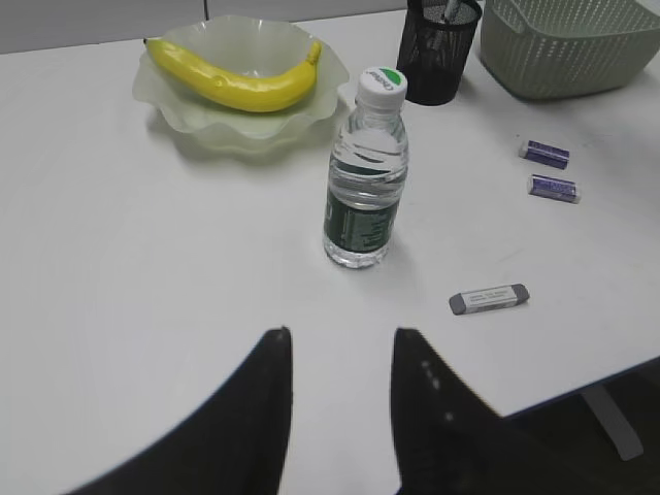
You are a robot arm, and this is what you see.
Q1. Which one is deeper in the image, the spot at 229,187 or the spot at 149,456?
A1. the spot at 229,187

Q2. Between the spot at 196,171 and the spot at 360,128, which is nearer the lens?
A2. the spot at 360,128

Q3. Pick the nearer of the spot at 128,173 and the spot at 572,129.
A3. the spot at 128,173

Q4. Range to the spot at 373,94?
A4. approx. 31.5cm

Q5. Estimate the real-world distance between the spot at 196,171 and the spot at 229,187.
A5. approx. 3.9cm

